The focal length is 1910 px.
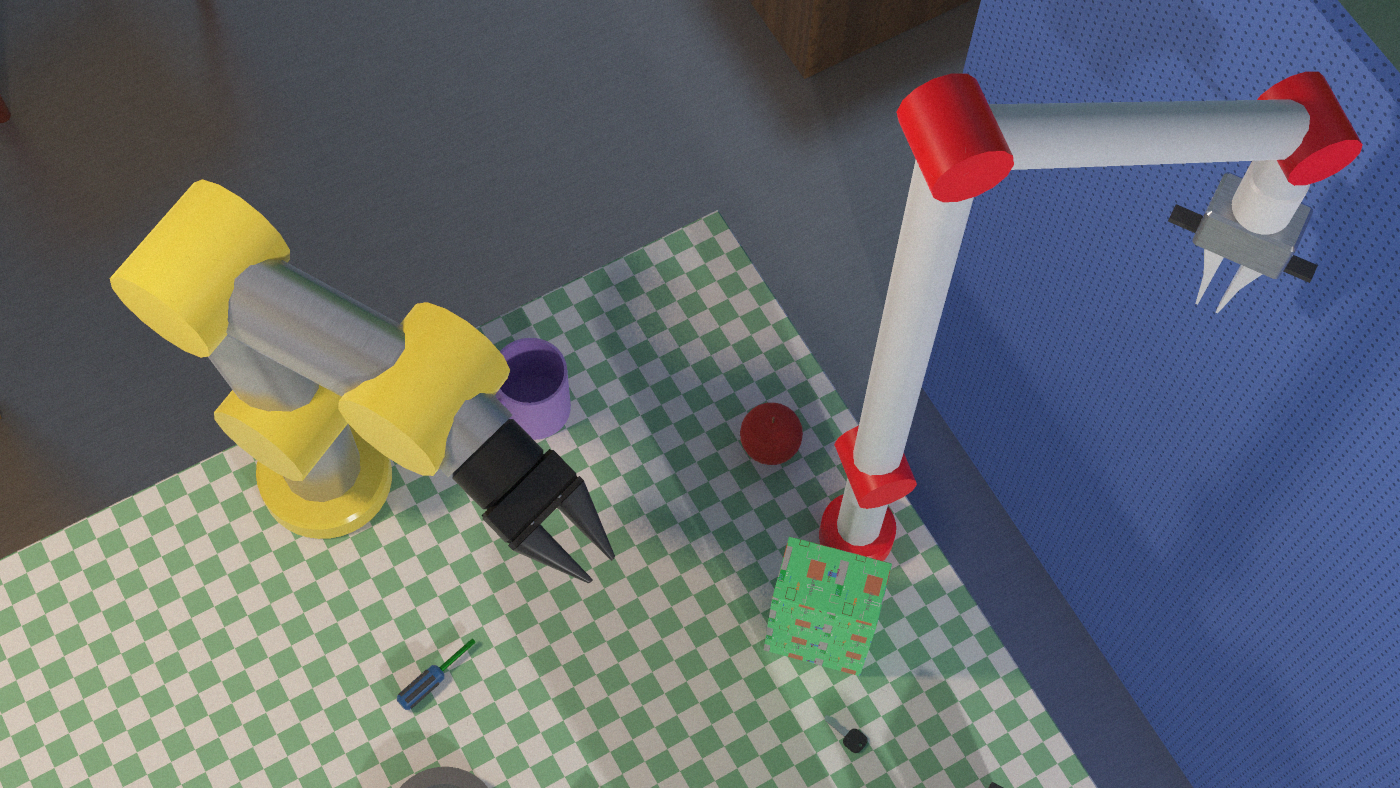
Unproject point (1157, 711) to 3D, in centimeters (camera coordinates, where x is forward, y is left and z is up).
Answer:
(257.7, -61.8, -42.9)

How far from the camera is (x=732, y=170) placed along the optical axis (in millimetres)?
2980

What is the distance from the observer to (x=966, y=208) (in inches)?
52.70

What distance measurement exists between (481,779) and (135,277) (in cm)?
61.1

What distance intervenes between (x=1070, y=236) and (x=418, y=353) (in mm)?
848

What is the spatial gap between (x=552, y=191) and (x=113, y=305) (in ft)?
2.238

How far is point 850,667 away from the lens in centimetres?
190.7

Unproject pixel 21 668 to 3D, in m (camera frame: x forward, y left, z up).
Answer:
(1.911, 0.680, -0.275)

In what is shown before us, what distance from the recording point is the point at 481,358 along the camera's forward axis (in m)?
1.652

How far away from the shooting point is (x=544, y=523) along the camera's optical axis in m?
1.987

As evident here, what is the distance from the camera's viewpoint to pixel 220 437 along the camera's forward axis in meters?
2.774

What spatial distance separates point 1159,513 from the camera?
227.8 centimetres

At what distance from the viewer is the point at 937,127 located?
49.57 inches

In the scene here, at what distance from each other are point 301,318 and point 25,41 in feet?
5.542

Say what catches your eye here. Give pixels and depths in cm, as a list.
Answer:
- mug (536, 387): 204.7 cm
- box (826, 605): 178.1 cm

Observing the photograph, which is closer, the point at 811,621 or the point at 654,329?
the point at 811,621

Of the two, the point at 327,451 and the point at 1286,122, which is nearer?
the point at 1286,122
